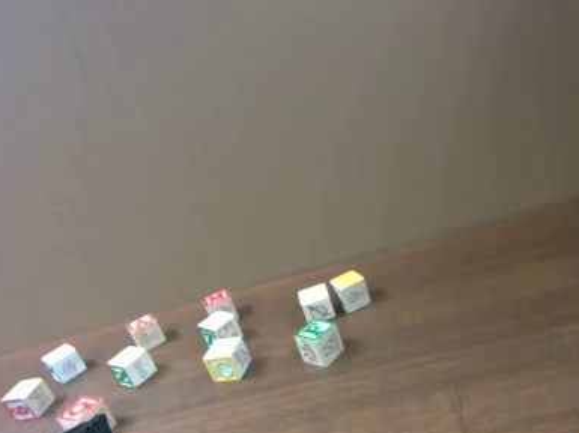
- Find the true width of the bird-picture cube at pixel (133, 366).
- 38 millimeters
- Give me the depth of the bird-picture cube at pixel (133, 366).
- 493 millimeters
